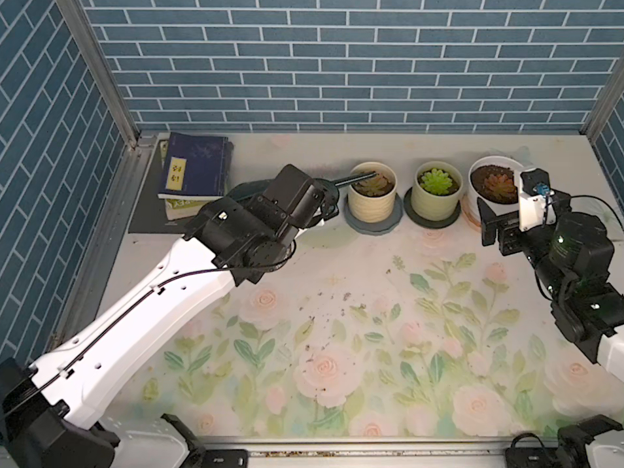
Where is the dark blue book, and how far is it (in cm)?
(186, 151), 108.7 cm
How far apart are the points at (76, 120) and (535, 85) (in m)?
1.049
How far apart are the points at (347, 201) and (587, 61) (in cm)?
64.3
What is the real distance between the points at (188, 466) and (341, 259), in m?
0.466
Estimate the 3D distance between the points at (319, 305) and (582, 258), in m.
0.511
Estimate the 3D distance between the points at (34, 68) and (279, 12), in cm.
47.4
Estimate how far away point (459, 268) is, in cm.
99.4
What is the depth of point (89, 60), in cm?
105.9
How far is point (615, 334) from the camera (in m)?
0.558
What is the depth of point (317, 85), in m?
1.162
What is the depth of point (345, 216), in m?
1.060
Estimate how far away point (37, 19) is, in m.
0.895
